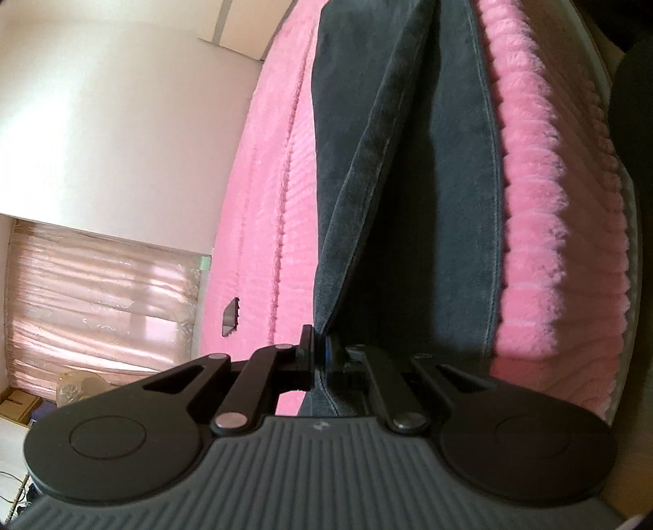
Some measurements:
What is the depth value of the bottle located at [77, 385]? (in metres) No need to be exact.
1.4 meters
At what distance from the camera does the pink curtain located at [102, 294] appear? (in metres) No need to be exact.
1.8 meters
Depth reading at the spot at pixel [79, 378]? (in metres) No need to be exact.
1.5 meters
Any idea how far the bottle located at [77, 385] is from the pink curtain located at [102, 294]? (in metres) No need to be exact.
0.7 meters
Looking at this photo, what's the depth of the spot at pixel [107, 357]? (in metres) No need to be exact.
1.9 meters
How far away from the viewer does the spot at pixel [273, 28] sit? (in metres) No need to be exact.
1.3 meters
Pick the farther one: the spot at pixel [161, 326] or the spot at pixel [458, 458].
The spot at pixel [161, 326]
